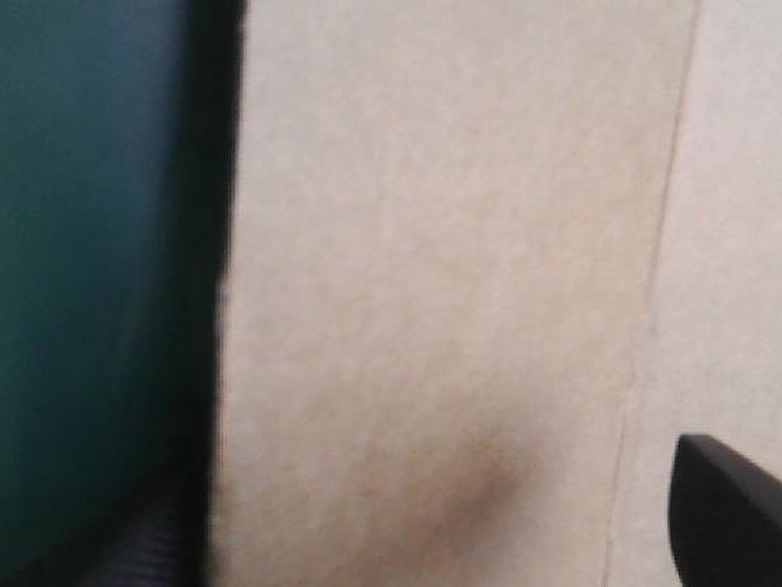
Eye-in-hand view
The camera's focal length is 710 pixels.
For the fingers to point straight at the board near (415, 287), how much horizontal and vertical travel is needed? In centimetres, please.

Left by 0.5 cm, up by 3.2 cm

